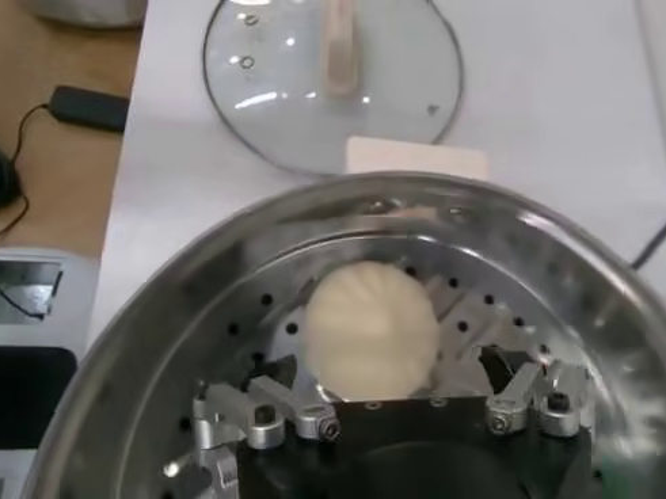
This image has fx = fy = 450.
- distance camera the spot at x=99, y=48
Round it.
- 143 centimeters, roughly.
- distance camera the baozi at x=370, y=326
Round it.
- 22 centimeters, roughly.
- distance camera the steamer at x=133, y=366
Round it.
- 20 centimeters, roughly.
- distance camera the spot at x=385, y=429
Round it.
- 15 centimeters, roughly.
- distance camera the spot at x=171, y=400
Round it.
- 24 centimeters, roughly.
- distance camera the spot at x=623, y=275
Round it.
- 20 centimeters, roughly.
